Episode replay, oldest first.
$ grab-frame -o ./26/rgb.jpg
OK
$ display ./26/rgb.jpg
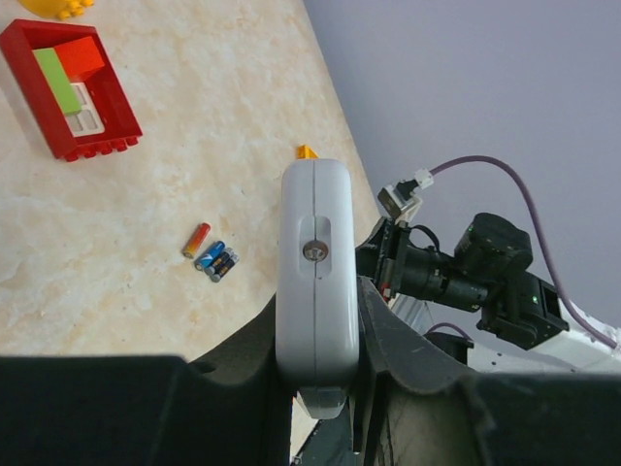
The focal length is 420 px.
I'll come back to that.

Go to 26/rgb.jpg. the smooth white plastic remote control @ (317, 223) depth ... 92 millimeters
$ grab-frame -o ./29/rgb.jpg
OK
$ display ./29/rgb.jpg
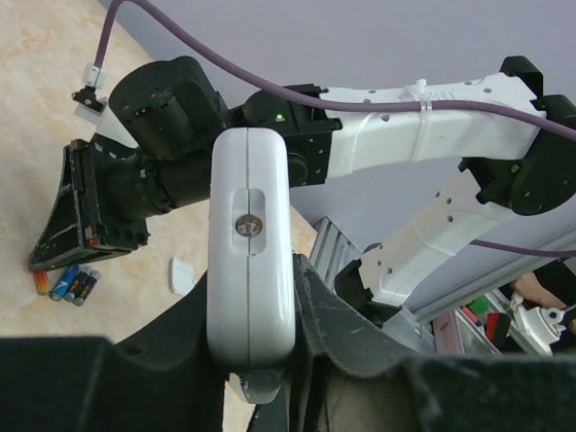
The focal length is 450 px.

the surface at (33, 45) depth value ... 580 millimeters
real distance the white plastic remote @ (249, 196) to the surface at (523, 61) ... 405 millimeters
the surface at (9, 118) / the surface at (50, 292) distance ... 220 millimeters
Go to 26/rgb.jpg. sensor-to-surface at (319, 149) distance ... 700 millimeters
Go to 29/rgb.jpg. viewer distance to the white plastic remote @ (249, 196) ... 90 millimeters
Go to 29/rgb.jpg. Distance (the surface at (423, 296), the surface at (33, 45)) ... 857 millimeters
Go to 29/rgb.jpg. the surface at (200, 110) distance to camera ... 321 millimeters
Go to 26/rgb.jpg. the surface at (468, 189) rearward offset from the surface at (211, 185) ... 341 millimeters
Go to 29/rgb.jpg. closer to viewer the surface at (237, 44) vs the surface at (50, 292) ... the surface at (50, 292)
